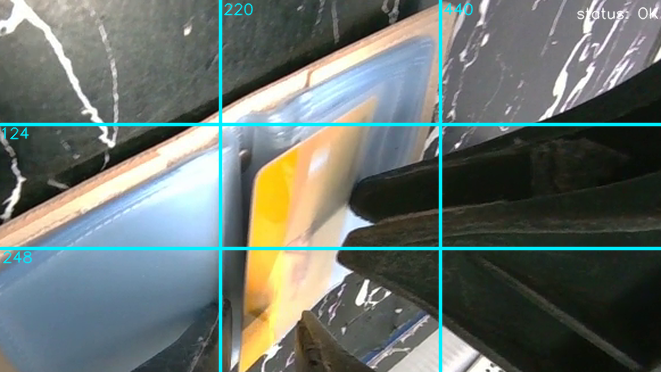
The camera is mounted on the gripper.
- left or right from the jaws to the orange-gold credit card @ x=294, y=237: Right
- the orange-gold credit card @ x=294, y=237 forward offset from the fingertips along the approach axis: 0.7 inches
